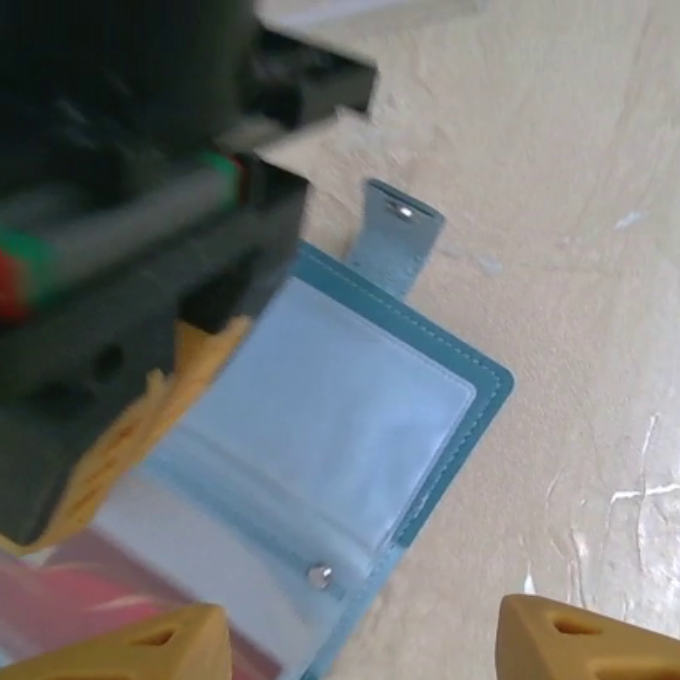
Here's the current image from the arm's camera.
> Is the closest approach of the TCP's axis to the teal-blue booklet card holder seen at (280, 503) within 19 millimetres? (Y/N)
N.
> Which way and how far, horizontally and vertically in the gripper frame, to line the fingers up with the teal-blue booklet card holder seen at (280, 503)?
22 millimetres left and 36 millimetres down.
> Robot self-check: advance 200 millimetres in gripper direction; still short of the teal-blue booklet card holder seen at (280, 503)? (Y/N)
N.
